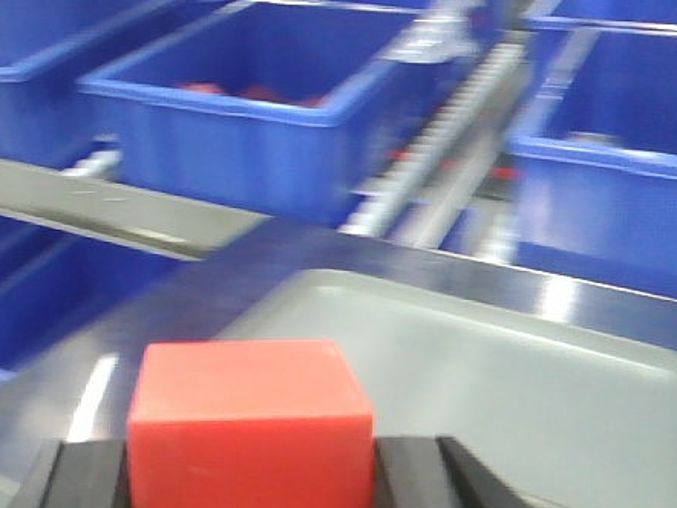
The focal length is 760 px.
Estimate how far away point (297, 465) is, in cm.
10.5
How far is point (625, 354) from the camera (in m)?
0.617
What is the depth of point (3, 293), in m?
1.526
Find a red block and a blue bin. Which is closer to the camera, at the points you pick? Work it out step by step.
Red block: at (253, 447), depth ≈ 10.4 cm
Blue bin: at (590, 156), depth ≈ 70.5 cm
Compare the depths: 10.4 < 70.5
Closer: red block
